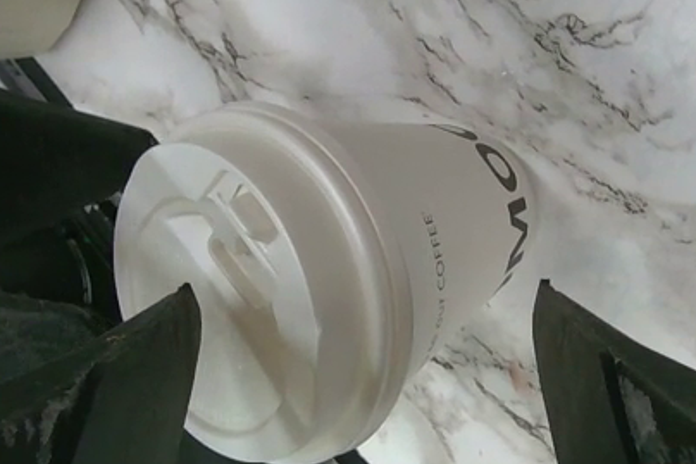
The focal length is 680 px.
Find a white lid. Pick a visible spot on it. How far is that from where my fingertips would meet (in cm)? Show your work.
Where the fingertips would meet: at (364, 307), depth ≈ 14.9 cm
White lid: at (243, 213), depth ≈ 14.3 cm
Forward = object depth - fingertip depth = 14.3 - 14.9 = -0.6 cm
Right of the fingertips ≈ -2.5 cm
Down from the fingertips ≈ -2.1 cm
Distance = √(forward² + right² + down²) = √((-0.6)² + (-2.5)² + (-2.1)²) = 3.3 cm
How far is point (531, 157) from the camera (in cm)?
23.8
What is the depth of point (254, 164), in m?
0.143
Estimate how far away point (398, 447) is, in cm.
29.7
